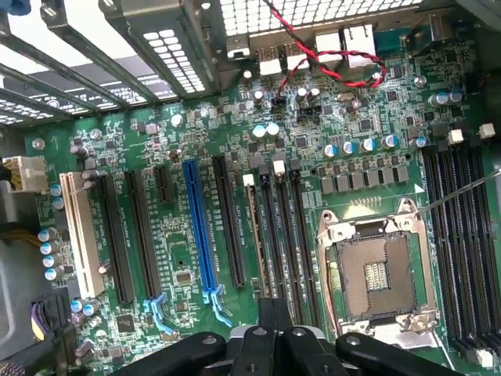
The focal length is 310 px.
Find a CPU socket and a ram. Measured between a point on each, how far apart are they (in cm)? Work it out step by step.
CPU socket: at (376, 274), depth ≈ 21.8 cm
Ram: at (259, 242), depth ≈ 21.1 cm
Offset across the image ≈ 8.7 cm
Depth offset = 21.8 − 21.1 = 0.7 cm
Distance = √(offset across the image² + depth offset²) = √(8.7² + 0.7²) = 8.7 cm
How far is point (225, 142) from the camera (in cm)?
21.8
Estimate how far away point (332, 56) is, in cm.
18.5
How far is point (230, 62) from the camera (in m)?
0.204
